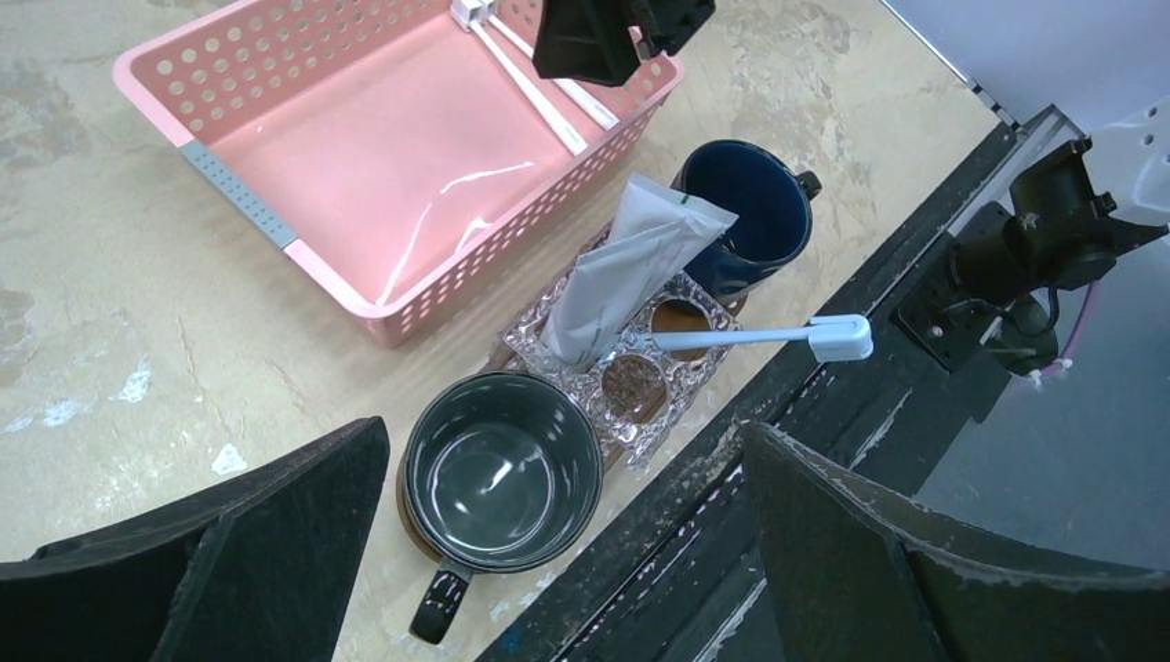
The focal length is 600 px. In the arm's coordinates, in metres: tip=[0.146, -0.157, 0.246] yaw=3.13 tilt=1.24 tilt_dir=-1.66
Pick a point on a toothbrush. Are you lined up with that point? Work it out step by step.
Toothbrush: at (839, 337)
Where the gripper would land if lowered straight down: (491, 512)
Gap right in the image ≈ 0.148 m
Gap up in the image ≈ 0.073 m
Image right, in the arm's axes = (cos(yaw), sin(yaw)) = (cos(3.13), sin(3.13)) = (-1.000, 0.012)
Image up, in the arm's axes = (-sin(yaw), cos(yaw)) = (-0.012, -1.000)
Move = gap right × image right + gap up × image up = 0.148 × (-1.000, 0.012) + 0.073 × (-0.012, -1.000) = (-0.149, -0.071) m
New position = tip + move = (0.146, -0.157) + (-0.149, -0.071) = (-0.003, -0.228) m
Length of the move = √((-0.149)² + (-0.071)²) = 0.165 m
Lined up (within 0.02 m)? 0.165 ≥ 0.02, so no
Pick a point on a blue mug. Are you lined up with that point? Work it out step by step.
Blue mug: at (733, 173)
Where the gripper would land if lowered straight down: (491, 512)
Gap right in the image ≈ 0.138 m
Gap up in the image ≈ 0.215 m
Image right, in the arm's axes = (cos(yaw), sin(yaw)) = (cos(3.13), sin(3.13)) = (-1.000, 0.012)
Image up, in the arm's axes = (-sin(yaw), cos(yaw)) = (-0.012, -1.000)
Move = gap right × image right + gap up × image up = 0.138 × (-1.000, 0.012) + 0.215 × (-0.012, -1.000) = (-0.141, -0.213) m
New position = tip + move = (0.146, -0.157) + (-0.141, -0.213) = (0.005, -0.370) m
Length of the move = √((-0.141)² + (-0.213)²) = 0.255 m
Lined up (within 0.02 m)? 0.255 ≥ 0.02, so no
